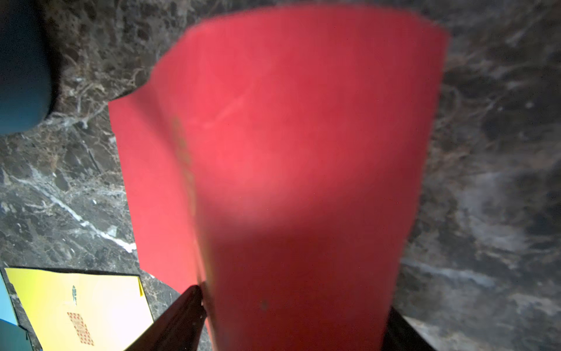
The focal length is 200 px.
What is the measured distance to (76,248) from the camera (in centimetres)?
17.2

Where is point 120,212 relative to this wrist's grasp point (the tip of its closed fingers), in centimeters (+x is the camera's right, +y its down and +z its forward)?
(-11.4, -2.9, 4.6)

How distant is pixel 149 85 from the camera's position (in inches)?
4.31

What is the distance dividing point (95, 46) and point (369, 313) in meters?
0.192

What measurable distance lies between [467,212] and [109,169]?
199 mm

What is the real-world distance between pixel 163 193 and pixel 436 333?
158 mm

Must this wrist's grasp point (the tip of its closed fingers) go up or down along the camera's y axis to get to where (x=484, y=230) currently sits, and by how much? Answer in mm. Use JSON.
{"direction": "up", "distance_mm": 33}

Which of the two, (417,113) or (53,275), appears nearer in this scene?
(417,113)

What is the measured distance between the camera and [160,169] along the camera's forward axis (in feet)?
0.392

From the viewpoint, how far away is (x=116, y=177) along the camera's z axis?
135mm

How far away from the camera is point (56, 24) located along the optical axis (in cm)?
12.1

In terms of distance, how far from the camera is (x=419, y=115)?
7.3 cm

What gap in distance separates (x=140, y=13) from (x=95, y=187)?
115 mm

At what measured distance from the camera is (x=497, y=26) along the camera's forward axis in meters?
0.062

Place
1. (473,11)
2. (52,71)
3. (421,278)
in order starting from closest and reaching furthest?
(473,11) < (421,278) < (52,71)

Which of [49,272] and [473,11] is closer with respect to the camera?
[473,11]

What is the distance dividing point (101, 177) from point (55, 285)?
15.5 cm

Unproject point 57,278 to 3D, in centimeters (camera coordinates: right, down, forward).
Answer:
(-21.9, 9.2, 19.6)

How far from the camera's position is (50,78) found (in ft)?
0.439

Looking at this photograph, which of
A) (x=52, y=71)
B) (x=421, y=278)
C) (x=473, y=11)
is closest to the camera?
(x=473, y=11)

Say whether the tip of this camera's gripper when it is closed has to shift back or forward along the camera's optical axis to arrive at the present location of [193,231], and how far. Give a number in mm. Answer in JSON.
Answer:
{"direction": "forward", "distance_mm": 21}

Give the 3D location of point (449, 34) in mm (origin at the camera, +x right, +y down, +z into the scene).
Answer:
(58, -46, 66)

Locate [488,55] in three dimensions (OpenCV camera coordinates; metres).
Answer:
(0.069, -0.038, 0.064)

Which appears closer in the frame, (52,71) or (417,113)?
(417,113)

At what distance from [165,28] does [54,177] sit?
0.503ft

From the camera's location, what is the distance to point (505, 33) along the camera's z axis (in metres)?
0.062

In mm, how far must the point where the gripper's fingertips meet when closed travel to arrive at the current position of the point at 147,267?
109
